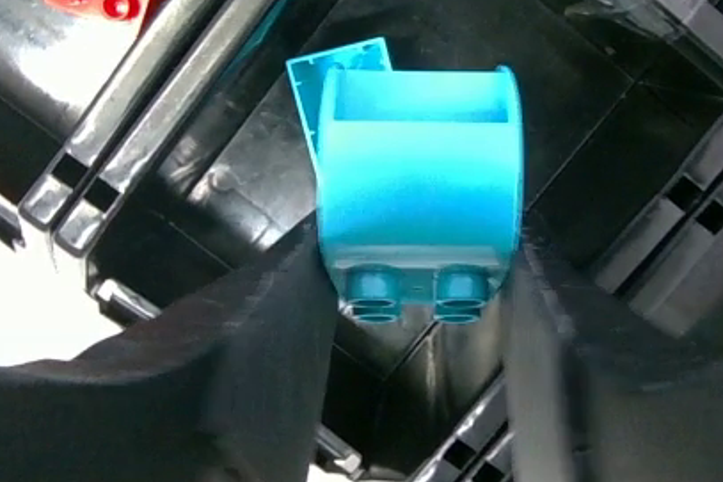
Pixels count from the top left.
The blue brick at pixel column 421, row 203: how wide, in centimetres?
Edge to edge, the blue brick at pixel column 421, row 203 spans 3.8 cm.
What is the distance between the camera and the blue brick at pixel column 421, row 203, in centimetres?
The z-distance from the camera to the blue brick at pixel column 421, row 203 is 12.4 cm.
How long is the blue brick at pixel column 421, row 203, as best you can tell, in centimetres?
From one end to the other, the blue brick at pixel column 421, row 203 is roughly 5.3 cm.
